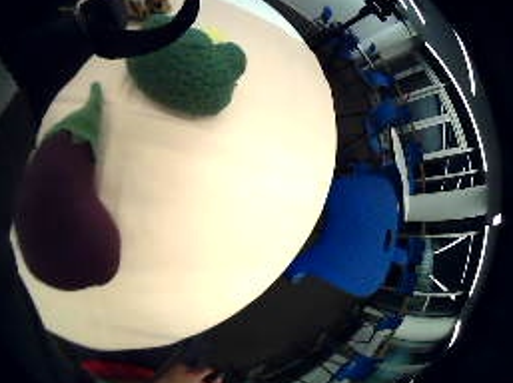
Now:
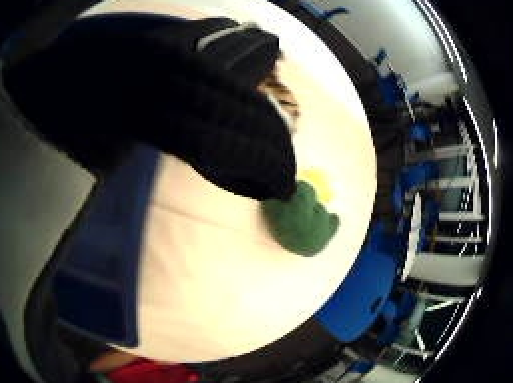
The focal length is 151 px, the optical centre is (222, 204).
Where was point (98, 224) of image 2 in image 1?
out of view
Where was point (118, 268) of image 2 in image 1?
out of view
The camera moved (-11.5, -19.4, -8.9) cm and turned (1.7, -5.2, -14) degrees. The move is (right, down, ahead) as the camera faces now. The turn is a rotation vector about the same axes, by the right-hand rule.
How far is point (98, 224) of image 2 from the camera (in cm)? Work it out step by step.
Match in image 1: out of view, so can't triangulate
Depth ≈ 15.3 cm
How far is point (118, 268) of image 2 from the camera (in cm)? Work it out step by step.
Match in image 1: out of view, so can't triangulate
Depth ≈ 15.3 cm
